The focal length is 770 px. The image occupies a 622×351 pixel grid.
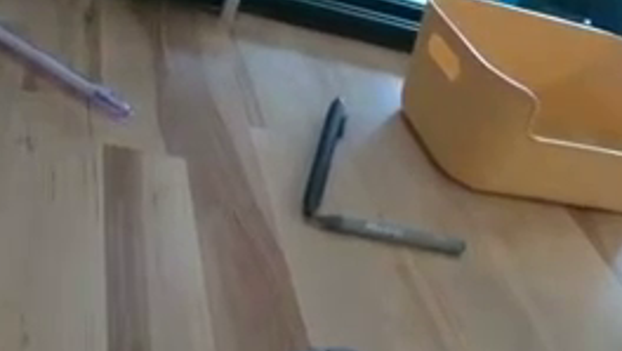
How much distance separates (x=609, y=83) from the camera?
606 mm

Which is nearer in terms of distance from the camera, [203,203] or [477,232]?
[203,203]

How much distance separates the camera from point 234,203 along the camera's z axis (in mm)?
390

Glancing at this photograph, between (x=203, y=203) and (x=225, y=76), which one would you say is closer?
(x=203, y=203)

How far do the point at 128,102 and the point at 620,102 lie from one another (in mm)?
376

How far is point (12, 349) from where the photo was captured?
10.45 inches

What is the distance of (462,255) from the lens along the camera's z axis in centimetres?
42.9

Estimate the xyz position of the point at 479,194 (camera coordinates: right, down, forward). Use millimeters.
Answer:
(106, 13, 497)

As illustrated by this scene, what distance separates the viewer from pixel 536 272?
44.2 cm

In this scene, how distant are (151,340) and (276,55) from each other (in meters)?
0.312

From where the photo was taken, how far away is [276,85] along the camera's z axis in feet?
1.718

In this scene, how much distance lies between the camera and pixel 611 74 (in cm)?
60.5

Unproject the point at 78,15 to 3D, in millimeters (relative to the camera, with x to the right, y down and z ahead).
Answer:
(-153, -105, 506)

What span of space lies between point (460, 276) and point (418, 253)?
26 millimetres

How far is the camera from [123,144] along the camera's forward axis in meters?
0.399

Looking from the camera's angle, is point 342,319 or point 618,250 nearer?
point 342,319

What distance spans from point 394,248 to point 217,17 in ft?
0.851

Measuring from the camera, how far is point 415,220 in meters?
0.443

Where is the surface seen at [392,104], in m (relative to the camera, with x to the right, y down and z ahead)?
(0.057, -0.049, 0.564)

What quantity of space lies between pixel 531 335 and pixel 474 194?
0.126m

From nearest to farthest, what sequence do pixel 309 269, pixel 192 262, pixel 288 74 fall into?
pixel 192 262 < pixel 309 269 < pixel 288 74

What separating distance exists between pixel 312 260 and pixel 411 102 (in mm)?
194

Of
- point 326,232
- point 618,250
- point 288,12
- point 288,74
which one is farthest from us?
point 288,12
